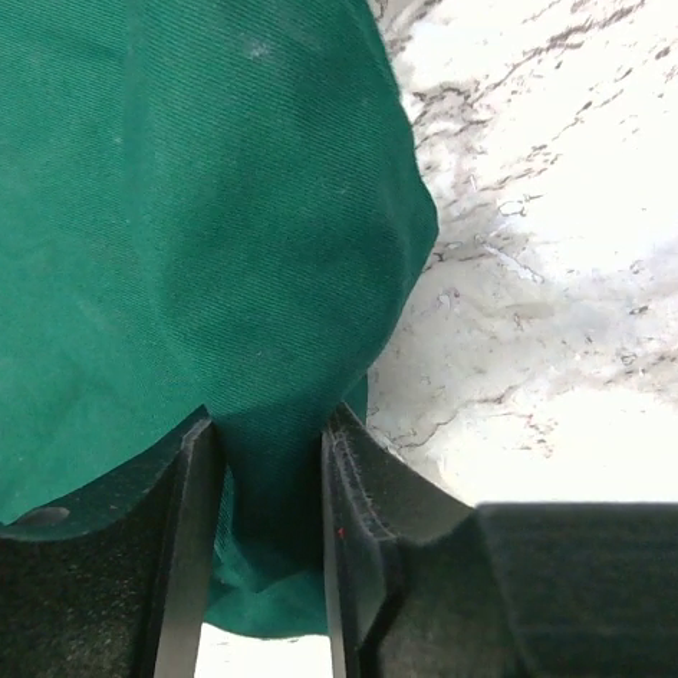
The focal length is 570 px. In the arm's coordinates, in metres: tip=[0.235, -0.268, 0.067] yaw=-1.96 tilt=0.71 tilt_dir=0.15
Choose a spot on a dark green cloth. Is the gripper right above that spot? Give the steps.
Dark green cloth: pixel (61, 207)
Going straight down, the gripper lands at: (341, 351)
Offset right in the image: about -0.063 m
Offset up in the image: about 0.052 m
Image right, in the arm's axes = (cos(yaw), sin(yaw)) = (cos(-1.96), sin(-1.96)) = (-0.379, -0.925)
Image up, in the arm's axes = (-sin(yaw), cos(yaw)) = (0.925, -0.379)
Move = offset right * image right + offset up * image up = -0.063 * (-0.379, -0.925) + 0.052 * (0.925, -0.379) = (0.072, 0.039) m
Goal = tip + move = (0.235, -0.268) + (0.072, 0.039) = (0.307, -0.229) m
Distance to move = sqrt(0.072^2 + 0.039^2) = 0.082 m
Lined up (within 0.02 m)? 0.082 >= 0.02, so no
